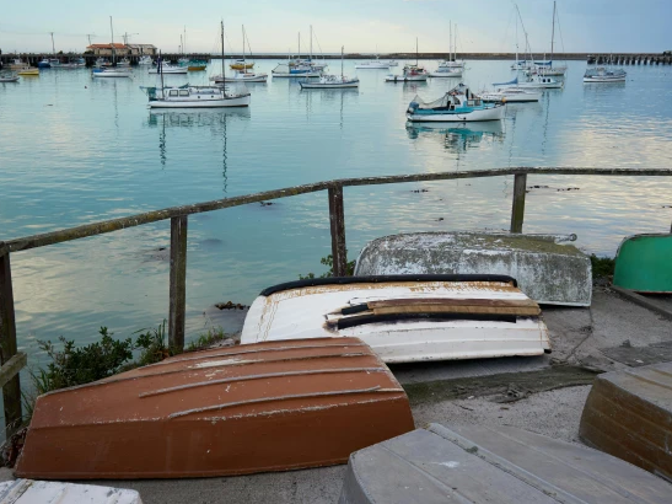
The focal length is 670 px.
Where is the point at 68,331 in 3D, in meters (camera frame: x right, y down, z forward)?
(-4.51, 1.33, 11.17)

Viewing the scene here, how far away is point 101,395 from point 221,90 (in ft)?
191

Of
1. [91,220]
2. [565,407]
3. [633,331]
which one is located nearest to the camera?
[565,407]

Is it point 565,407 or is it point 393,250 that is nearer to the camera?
point 565,407

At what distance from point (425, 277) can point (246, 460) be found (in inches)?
93.2

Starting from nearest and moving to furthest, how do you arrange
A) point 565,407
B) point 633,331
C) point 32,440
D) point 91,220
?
point 32,440, point 565,407, point 633,331, point 91,220

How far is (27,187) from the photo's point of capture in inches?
989

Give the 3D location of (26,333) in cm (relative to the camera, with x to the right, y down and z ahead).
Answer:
(-508, 134, 1085)

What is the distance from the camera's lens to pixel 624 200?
2402 centimetres

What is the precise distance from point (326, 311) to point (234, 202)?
1205mm

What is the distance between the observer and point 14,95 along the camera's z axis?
73.7m

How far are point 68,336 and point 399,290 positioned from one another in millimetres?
7722

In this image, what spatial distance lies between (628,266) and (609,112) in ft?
202

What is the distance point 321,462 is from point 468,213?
18.4m

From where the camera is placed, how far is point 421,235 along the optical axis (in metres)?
6.41

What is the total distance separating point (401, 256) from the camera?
19.5ft

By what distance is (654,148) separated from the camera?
127ft

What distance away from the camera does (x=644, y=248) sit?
6.36 metres

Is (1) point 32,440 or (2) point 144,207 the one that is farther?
(2) point 144,207

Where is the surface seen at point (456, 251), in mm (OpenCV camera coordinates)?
(1038, -7, 5908)

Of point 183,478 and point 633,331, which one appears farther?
point 633,331

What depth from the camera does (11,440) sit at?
152 inches

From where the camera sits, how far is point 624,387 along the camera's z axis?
3.27 meters
